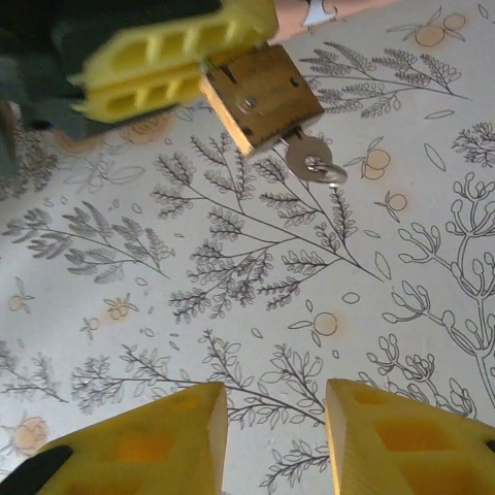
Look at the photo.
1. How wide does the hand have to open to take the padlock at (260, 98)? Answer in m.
roughly 0.028 m
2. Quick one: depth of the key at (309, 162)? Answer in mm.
Around 122 mm.
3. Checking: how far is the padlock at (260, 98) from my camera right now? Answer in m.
0.114 m from the camera.
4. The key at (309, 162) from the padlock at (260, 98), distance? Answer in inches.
Roughly 0.9 in in a straight line.
